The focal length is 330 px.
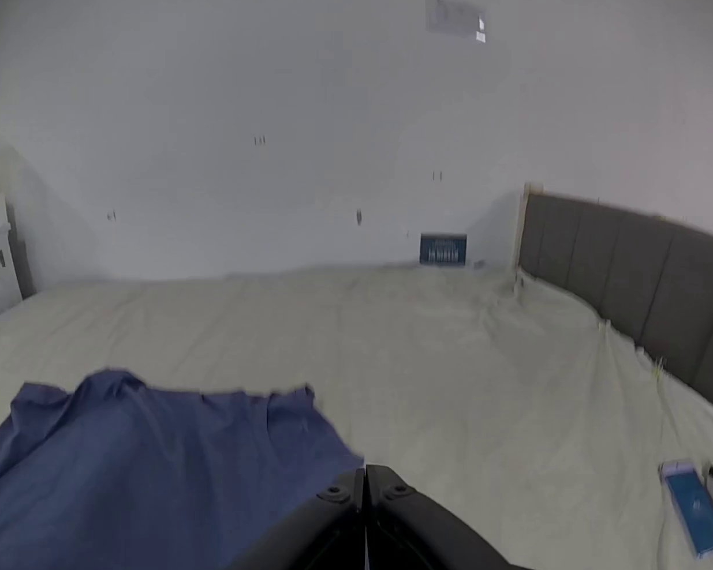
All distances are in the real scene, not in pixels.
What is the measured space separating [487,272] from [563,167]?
23.33 inches

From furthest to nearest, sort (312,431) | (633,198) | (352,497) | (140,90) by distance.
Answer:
1. (633,198)
2. (140,90)
3. (312,431)
4. (352,497)

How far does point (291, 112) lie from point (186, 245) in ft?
2.00

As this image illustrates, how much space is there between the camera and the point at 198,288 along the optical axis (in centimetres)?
96.9

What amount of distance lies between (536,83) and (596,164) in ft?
1.38

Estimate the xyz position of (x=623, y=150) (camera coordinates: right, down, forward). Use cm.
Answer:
(115.6, -64.2, 106.2)

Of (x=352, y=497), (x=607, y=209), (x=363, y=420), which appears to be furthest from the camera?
(x=607, y=209)

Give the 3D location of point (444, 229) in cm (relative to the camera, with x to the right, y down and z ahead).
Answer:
(31.9, -20.7, 117.1)

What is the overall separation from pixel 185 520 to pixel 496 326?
644mm

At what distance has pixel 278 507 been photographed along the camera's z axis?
28.3 cm

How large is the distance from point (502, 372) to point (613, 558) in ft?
1.12

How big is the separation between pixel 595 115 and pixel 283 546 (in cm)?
159.6

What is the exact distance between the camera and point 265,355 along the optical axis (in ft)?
1.88

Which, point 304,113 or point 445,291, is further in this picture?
point 304,113

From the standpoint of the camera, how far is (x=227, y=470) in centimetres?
32.2

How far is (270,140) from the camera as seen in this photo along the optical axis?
41.06 inches

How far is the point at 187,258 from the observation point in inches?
45.20

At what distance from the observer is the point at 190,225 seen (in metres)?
1.11

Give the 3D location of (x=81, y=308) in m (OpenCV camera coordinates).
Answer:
(-0.875, 0.044, 0.809)

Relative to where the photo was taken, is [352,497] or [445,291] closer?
[352,497]

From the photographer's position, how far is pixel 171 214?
1.09 m

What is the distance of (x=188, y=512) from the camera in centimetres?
26.5

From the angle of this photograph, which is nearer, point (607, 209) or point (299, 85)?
point (607, 209)
